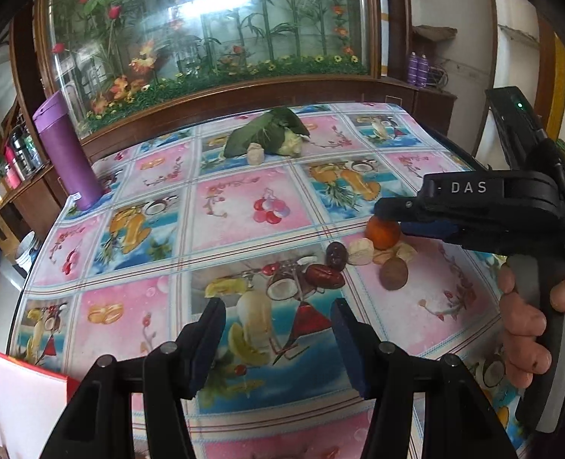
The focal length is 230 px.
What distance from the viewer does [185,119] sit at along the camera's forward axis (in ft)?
3.28

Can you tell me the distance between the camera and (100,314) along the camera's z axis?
16.7cm

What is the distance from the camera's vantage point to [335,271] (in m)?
0.18

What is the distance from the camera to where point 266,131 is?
32.1cm

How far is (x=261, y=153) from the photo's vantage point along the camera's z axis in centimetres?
32.0

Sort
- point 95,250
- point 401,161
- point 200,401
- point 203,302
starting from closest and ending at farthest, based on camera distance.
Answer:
point 200,401 < point 203,302 < point 95,250 < point 401,161

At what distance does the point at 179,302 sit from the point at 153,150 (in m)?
0.36

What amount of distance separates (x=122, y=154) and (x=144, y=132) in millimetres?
731

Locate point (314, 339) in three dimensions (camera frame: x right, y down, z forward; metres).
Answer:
(0.024, 0.079, 0.152)

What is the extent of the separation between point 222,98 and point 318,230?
104.2 centimetres

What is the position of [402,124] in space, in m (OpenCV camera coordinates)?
(0.256, -0.227, 0.416)

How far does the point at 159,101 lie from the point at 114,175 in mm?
832

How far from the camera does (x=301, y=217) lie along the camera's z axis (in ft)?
0.79

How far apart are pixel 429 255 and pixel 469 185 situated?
12.4 cm

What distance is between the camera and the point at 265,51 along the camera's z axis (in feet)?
3.11

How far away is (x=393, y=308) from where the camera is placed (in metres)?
0.16

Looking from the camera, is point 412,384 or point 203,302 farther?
point 203,302

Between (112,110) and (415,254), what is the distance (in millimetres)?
1378

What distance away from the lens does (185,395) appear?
2.24 inches

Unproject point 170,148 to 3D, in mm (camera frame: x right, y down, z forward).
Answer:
(-213, -159, 393)

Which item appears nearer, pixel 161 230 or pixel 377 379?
pixel 377 379

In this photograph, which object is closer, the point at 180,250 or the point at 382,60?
the point at 180,250

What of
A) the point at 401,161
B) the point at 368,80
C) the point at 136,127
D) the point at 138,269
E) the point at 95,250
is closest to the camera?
the point at 138,269
